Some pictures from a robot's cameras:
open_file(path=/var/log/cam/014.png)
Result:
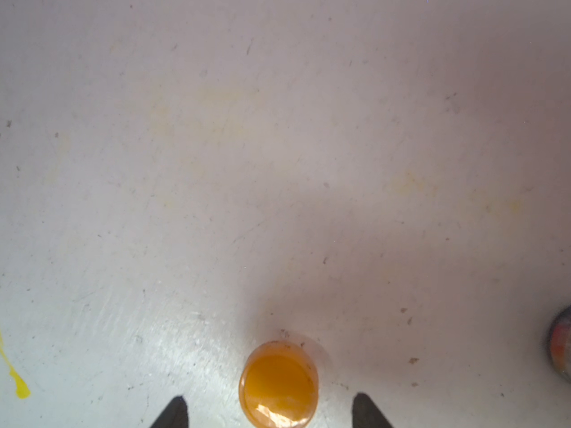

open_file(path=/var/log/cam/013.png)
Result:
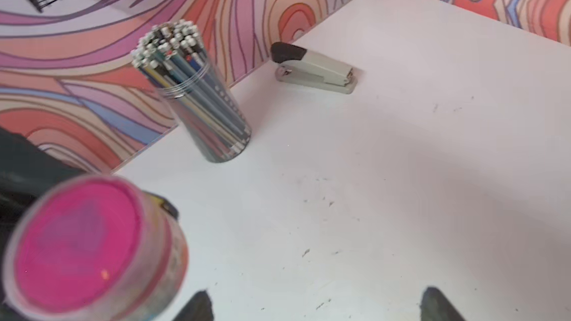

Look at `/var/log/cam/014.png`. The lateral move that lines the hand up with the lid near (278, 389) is 0.2 cm to the right.
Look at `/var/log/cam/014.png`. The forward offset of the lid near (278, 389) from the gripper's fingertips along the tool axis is 2.0 cm.
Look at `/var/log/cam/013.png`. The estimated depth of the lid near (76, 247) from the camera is 7.9 cm.
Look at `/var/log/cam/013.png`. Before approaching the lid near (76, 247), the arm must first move 5.7 cm to the left and 2.7 cm up.
